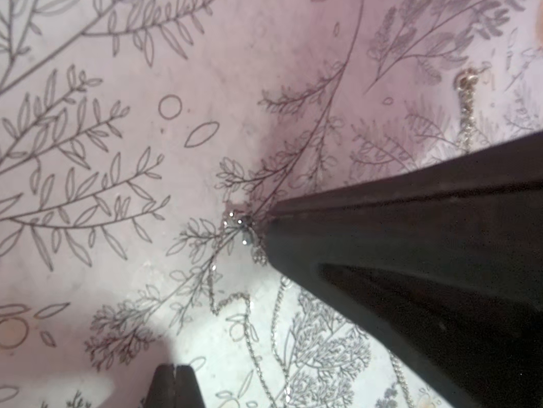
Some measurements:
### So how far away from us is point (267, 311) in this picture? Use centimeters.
About 11.7 centimeters.

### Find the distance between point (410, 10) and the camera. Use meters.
0.136 meters or so.

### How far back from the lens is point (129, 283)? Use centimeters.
Depth: 8.2 centimeters.

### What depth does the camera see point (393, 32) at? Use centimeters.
About 13.2 centimeters.

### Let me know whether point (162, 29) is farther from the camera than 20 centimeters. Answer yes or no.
no

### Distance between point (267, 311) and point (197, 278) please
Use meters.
Around 0.030 meters, point to point.

